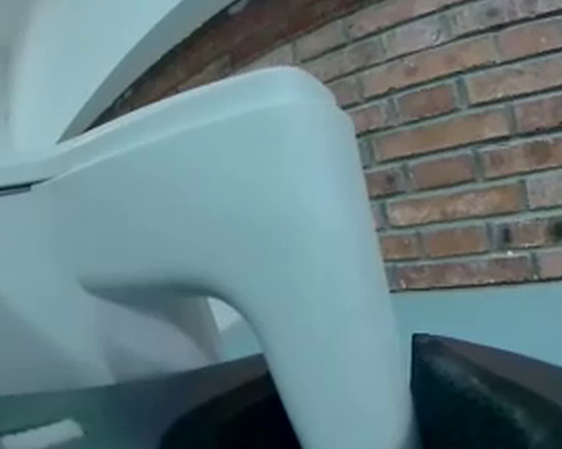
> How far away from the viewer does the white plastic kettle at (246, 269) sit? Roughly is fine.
6 centimeters
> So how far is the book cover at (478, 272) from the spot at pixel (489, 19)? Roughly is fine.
I can't find the book cover in this picture.
